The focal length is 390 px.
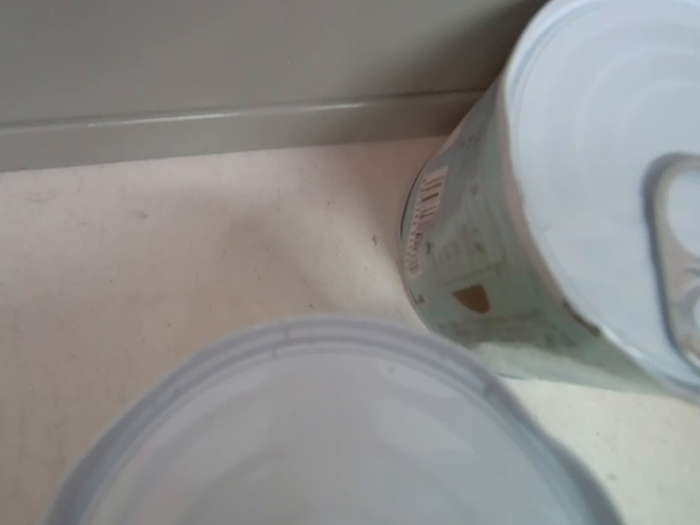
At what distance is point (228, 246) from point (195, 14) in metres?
0.060

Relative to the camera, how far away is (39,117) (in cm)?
9.2

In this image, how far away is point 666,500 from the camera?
122mm

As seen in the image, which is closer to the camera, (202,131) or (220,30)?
(220,30)

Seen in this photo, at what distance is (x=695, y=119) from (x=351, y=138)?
0.081 m

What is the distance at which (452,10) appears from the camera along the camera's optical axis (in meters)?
0.082

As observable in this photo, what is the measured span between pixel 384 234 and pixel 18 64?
0.098m

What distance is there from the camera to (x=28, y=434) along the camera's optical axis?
99 millimetres

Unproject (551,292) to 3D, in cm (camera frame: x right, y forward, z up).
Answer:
(3.1, 6.3, -0.4)

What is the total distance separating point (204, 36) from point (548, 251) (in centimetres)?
7.6

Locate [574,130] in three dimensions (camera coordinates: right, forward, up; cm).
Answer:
(3.7, 6.7, 2.1)

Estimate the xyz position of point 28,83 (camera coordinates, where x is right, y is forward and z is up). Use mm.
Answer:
(-72, 80, 37)

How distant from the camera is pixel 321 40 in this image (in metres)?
0.084

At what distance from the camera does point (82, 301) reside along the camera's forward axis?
4.19 inches

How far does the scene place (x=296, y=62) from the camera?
0.293 feet

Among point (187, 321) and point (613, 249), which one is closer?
point (613, 249)

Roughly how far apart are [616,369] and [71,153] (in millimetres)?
137

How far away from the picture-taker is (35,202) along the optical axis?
10.9 centimetres

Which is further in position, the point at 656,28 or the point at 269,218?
the point at 269,218

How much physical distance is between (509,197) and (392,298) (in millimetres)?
60

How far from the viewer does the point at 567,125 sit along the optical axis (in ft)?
0.220
